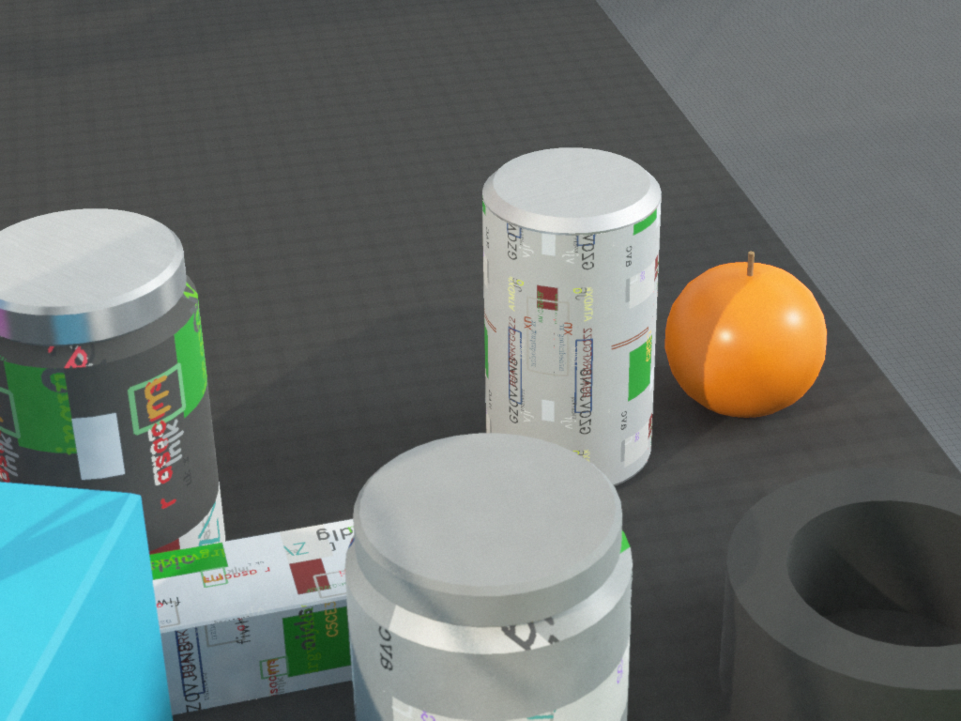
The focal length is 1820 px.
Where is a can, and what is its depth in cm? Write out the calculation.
Position in the image: (572, 303)
Edge pixels: (484, 312), (655, 319)
Size in pixels = sqrt((655 - 484)^2 + (319 - 312)^2) = 171 px
Real size ≈ 6.4 cm
Depth = focal length * real size / size in pixels = 1820 * 6.4 / 171 = 68.1 cm
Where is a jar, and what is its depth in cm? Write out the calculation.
Position in the image: (489, 586)
Edge pixels: (345, 576), (631, 576)
Size in pixels = 631 - 345 = 286 px
Real size ≈ 8.5 cm
Depth = focal length * real size / size in pixels = 1820 * 8.5 / 286 = 54.1 cm
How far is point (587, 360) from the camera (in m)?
0.674
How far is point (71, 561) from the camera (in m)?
0.477
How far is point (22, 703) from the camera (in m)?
0.433
